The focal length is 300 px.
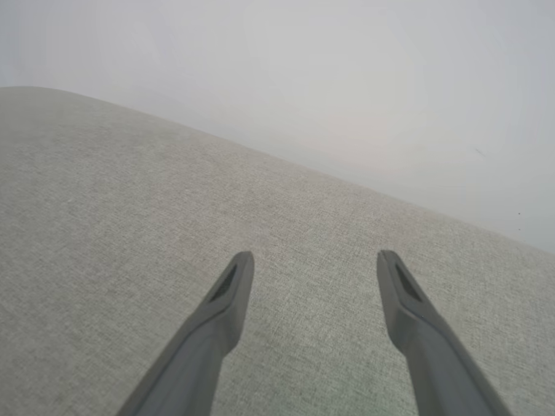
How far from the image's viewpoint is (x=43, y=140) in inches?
13.13

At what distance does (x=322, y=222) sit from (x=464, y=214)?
310 mm

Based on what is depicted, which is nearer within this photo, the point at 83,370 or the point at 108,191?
the point at 83,370

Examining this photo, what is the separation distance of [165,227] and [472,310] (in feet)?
0.713

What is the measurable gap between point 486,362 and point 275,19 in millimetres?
437

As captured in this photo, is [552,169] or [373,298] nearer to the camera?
[373,298]

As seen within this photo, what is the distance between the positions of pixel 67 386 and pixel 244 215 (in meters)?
0.142

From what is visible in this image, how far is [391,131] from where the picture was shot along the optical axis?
1.368ft

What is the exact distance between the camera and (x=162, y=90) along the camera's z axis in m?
0.560

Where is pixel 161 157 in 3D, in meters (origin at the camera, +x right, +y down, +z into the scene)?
(-0.114, -0.050, 0.313)

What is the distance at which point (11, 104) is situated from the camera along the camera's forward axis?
41.8 centimetres

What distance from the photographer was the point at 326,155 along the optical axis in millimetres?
482

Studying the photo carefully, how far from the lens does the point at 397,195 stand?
0.465m

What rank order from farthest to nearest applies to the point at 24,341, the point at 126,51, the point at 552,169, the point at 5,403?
the point at 126,51, the point at 552,169, the point at 24,341, the point at 5,403

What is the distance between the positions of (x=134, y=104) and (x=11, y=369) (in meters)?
0.559

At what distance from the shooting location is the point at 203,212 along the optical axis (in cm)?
24.0

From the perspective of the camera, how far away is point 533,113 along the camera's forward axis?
32.8cm

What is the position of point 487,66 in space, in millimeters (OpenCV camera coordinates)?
(244, -165, 325)

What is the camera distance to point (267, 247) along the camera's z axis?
215 mm

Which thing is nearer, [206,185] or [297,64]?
[206,185]

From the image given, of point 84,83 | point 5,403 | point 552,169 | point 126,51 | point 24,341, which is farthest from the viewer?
point 84,83

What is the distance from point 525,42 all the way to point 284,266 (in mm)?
359

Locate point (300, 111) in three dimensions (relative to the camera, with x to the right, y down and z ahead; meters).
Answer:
(0.035, -0.148, 0.462)
